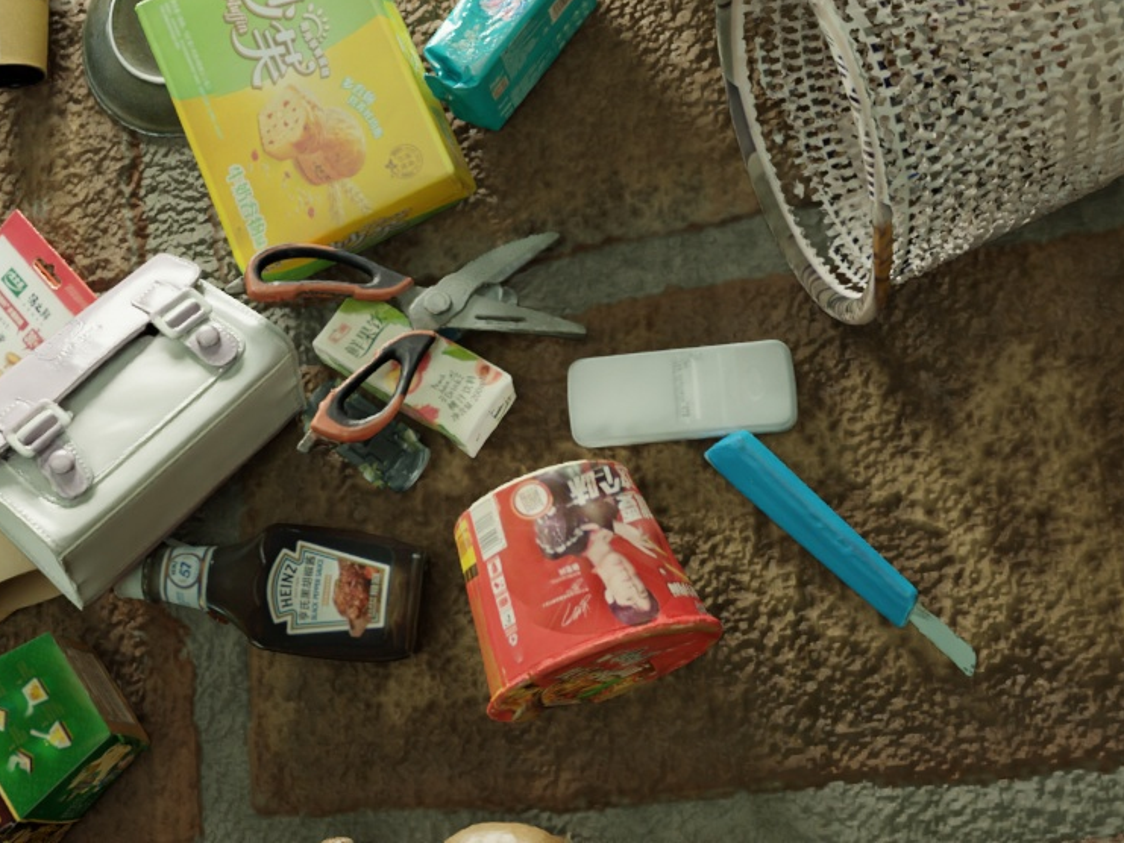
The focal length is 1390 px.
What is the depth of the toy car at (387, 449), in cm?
89.2
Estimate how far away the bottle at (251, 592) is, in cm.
86.7
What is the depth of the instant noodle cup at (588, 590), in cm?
78.5
